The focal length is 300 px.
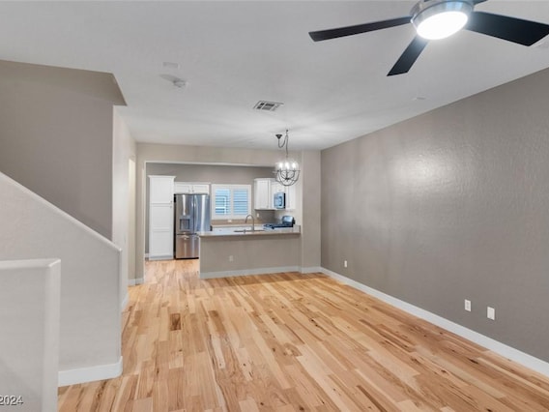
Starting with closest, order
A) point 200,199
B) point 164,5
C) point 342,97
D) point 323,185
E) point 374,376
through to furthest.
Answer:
point 164,5, point 374,376, point 342,97, point 323,185, point 200,199

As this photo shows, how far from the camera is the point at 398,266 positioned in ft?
14.0

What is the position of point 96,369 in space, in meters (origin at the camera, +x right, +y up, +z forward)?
(-1.48, -1.36, 2.50)

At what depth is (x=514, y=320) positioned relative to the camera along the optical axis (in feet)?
9.27

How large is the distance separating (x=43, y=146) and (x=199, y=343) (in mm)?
2764

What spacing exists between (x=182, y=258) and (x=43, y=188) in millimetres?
4932

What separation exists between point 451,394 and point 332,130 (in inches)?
141

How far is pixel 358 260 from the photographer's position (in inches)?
205

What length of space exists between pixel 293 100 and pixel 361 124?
1437 millimetres

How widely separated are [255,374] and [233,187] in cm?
675

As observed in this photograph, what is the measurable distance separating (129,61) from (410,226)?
3753 mm

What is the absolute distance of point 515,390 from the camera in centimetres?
236

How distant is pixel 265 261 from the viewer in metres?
6.36

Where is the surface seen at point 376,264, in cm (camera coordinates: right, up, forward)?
(162, -92, 473)

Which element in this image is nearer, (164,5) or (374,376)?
(164,5)

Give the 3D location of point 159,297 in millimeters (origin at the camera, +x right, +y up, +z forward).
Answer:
(-1801, -1436, 4741)

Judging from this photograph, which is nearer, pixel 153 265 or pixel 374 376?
pixel 374 376

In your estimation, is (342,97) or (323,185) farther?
(323,185)

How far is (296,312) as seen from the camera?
4033 millimetres

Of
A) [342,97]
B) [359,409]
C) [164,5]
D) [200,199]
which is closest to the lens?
[164,5]

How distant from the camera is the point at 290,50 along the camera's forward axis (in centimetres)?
230

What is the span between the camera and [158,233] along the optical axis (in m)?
7.96

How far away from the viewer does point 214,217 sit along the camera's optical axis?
8.82 m
